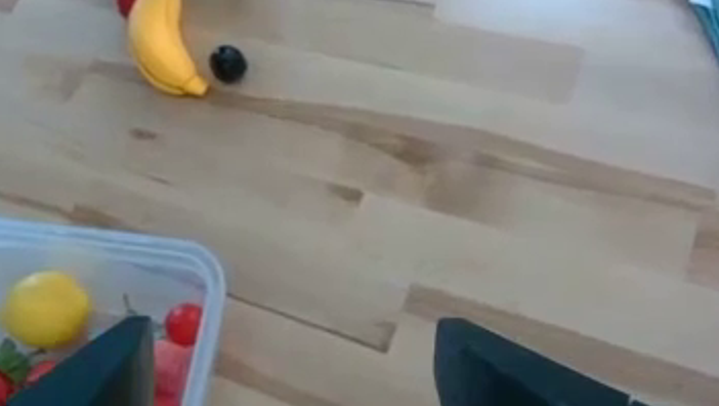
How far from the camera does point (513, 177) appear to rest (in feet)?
1.315

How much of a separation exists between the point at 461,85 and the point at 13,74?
32.2 centimetres

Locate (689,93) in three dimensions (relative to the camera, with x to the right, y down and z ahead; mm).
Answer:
(184, -62, 417)

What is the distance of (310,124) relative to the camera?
428mm

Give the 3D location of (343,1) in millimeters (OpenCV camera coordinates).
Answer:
(-13, -139, 470)

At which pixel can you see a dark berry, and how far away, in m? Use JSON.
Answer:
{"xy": [228, 62], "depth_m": 0.432}

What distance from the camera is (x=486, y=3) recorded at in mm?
459

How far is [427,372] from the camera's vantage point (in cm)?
35.4

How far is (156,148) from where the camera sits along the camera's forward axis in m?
0.428

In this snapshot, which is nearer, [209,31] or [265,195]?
[265,195]

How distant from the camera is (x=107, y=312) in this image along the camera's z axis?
0.376 meters

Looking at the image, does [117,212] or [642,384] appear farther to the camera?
[117,212]

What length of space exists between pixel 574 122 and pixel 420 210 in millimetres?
103

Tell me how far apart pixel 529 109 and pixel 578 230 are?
3.19 inches

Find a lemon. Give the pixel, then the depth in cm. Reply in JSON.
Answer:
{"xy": [50, 304], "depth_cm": 34.0}

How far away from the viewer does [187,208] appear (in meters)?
0.407

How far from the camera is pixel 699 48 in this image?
1.411 feet

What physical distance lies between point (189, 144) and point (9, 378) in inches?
7.12

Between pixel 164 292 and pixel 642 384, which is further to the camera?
pixel 164 292
